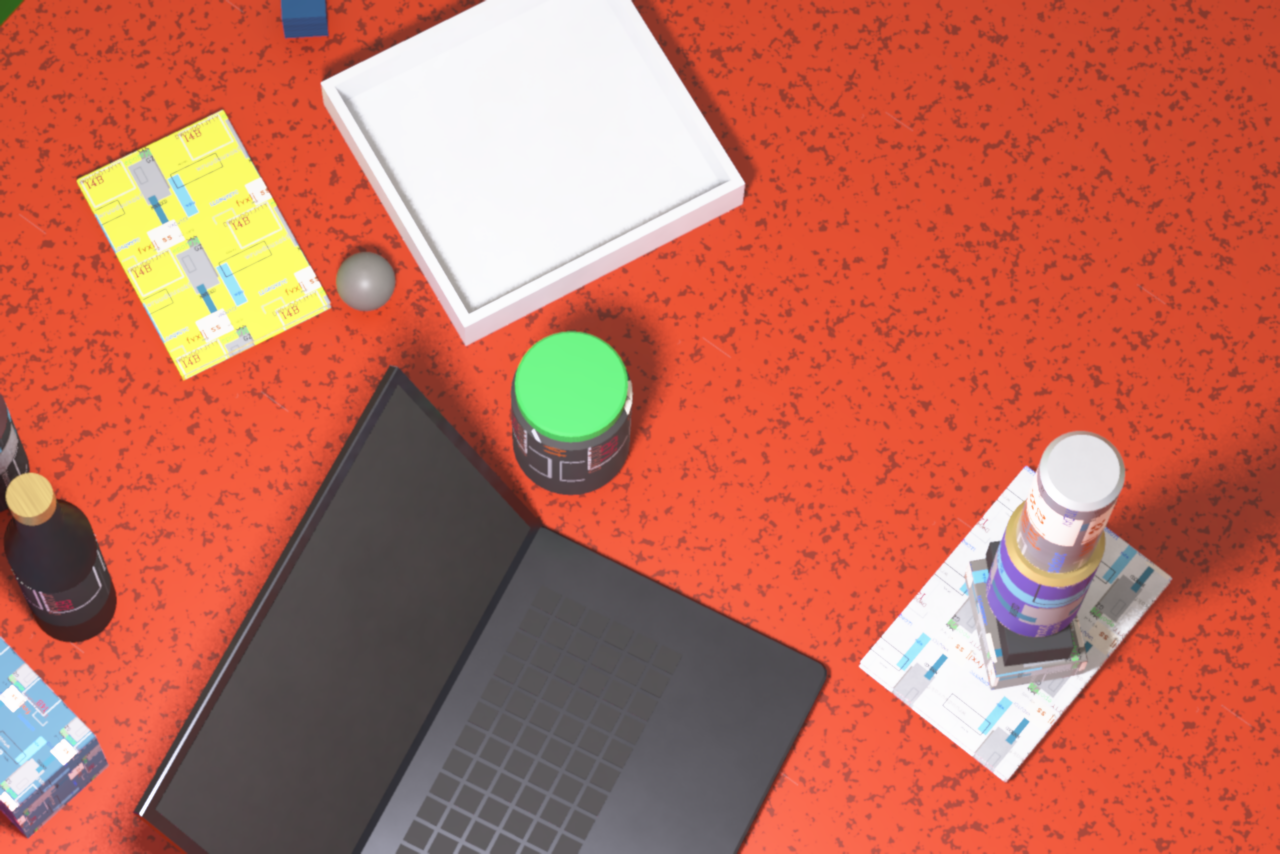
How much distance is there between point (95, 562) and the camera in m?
2.455

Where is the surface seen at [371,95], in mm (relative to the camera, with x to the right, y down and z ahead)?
(-199, -246, 2702)

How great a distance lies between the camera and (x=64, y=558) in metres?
2.413

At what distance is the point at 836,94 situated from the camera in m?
2.713

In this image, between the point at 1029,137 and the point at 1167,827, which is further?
the point at 1029,137

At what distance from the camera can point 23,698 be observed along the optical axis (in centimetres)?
245.9

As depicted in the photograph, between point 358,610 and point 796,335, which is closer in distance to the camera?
point 358,610

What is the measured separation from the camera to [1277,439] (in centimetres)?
262.6

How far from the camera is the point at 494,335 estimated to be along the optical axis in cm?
264.1

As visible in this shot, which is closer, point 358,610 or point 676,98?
point 358,610

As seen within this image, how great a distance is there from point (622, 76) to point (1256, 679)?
0.643 meters

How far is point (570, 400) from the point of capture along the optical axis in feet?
8.189

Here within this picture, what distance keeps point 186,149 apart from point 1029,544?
72.5cm

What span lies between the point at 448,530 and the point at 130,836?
0.999 ft

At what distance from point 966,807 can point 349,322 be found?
22.27 inches

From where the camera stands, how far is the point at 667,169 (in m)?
2.686

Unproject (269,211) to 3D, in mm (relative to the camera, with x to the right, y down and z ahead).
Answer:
(-271, -157, 2661)
